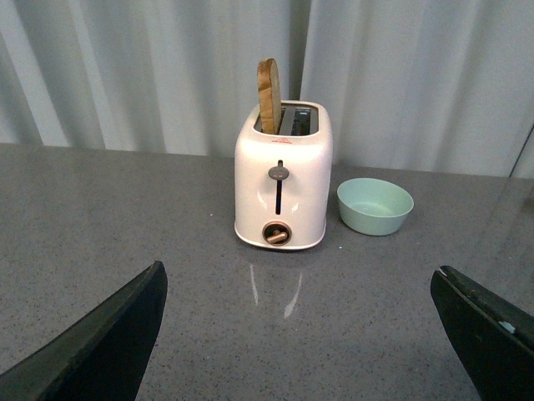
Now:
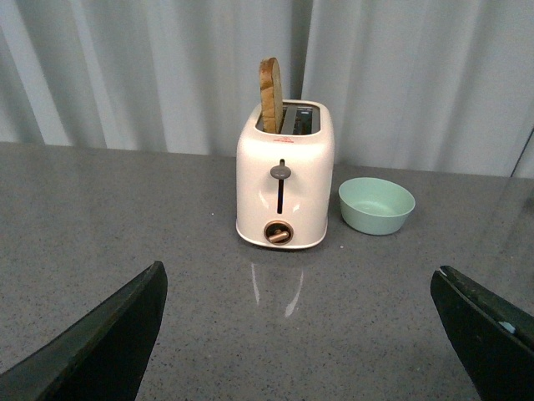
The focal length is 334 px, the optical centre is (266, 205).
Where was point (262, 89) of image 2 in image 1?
[260, 90]
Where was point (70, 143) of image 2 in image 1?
[69, 144]
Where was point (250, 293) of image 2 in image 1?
[249, 294]
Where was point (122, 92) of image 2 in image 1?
[120, 93]
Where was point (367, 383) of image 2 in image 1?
[365, 383]
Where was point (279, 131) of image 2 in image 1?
[278, 132]
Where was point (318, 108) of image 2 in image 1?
[316, 108]
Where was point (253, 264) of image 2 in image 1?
[251, 265]
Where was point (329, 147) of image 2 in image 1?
[327, 148]
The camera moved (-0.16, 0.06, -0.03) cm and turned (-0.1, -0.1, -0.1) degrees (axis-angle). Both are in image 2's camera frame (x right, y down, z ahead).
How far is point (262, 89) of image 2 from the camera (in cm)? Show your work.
Same point in image 1: (260, 90)
Lens distortion: small
Corrected for the turn = (260, 90) rotated by (0.1, 0.1, 0.1) degrees = (261, 89)
Parallax in x = 261 - 262 = -1 px, too small to triangulate
Estimated depth ≈ 43.4 cm
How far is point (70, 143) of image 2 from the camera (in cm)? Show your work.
Same point in image 1: (69, 144)
Lens distortion: small
Corrected for the turn = (69, 144) rotated by (0.1, 0.1, 0.1) degrees = (70, 143)
Parallax in x = 70 - 70 = 0 px, too small to triangulate
Estimated depth ≈ 79.1 cm
